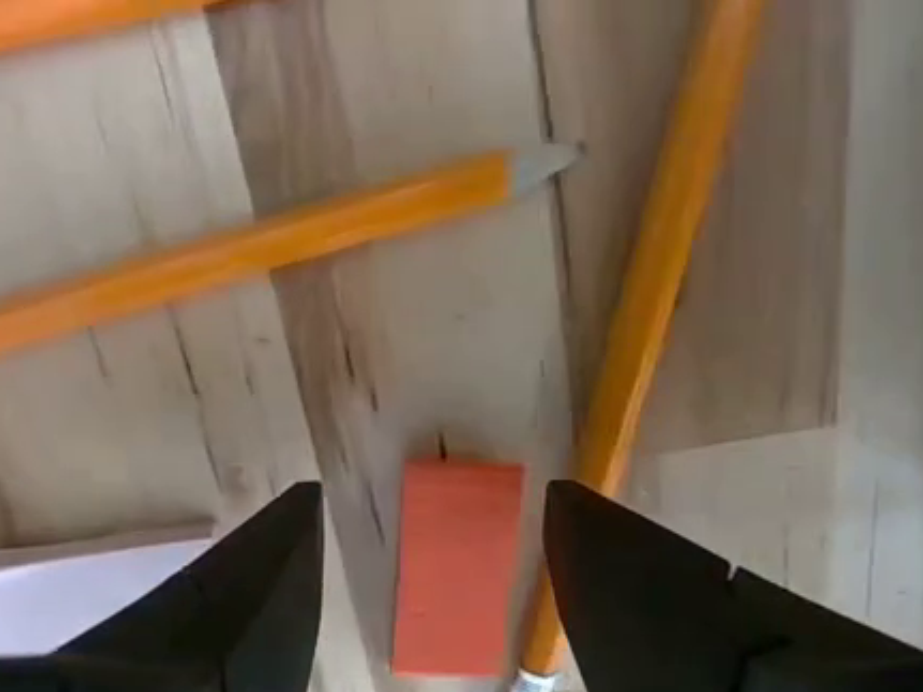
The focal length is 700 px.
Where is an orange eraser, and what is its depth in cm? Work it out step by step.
Location: (463, 495)
Opposite edges: (402, 566), (513, 572)
Apparent size = √((513 − 402)² + (572 − 566)²) = 111 px
Real size ≈ 2.0 cm
Depth = focal length × real size ÷ apparent size = 700 × 2.0 ÷ 111 = 12.6 cm
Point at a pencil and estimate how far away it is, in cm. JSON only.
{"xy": [397, 206], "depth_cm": 10.1}
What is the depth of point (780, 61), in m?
0.097
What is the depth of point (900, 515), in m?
0.123
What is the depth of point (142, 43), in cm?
9.7
